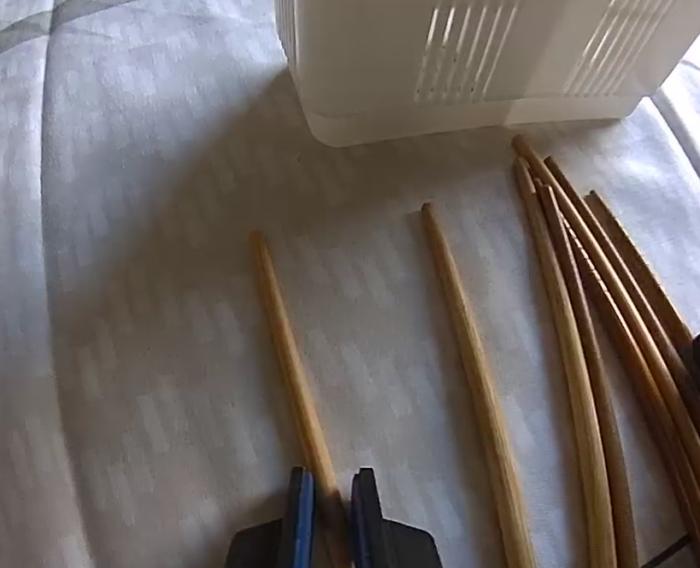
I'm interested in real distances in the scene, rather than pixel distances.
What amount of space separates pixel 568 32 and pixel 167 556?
17.9 cm

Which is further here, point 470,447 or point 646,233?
point 646,233

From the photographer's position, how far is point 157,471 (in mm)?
122

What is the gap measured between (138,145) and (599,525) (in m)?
0.18

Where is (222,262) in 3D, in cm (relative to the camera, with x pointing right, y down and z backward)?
(-3.6, -0.7, -14.6)

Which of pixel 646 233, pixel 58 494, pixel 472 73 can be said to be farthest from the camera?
pixel 646 233

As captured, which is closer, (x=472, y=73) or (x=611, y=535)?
(x=611, y=535)

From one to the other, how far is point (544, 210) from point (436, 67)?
0.06 meters

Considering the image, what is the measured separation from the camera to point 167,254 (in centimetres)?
14.6

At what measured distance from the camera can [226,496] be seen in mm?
121

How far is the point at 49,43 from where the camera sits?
7.31 inches

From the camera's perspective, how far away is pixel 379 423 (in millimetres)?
131

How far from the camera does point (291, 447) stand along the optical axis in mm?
127

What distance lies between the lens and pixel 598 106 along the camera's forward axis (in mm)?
171

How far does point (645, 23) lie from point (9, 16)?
0.27m

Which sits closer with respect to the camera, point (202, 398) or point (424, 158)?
point (202, 398)

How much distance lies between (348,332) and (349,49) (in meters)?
0.07

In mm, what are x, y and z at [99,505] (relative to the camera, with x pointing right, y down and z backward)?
(-65, 56, -117)

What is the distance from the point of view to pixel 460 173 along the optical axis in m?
0.16

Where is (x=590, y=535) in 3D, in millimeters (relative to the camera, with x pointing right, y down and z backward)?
(67, 66, -121)

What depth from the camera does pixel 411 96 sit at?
0.482 ft

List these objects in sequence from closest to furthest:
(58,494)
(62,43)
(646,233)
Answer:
1. (58,494)
2. (646,233)
3. (62,43)

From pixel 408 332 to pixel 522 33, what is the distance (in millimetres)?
90
